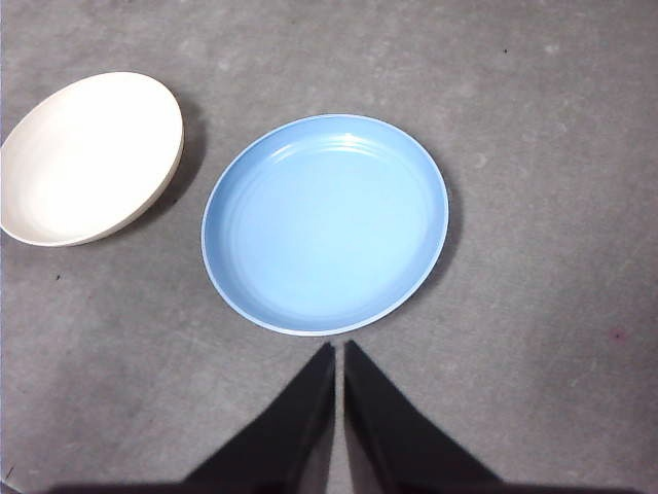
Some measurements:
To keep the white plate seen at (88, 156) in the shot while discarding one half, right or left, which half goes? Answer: right
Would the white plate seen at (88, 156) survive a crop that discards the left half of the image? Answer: no
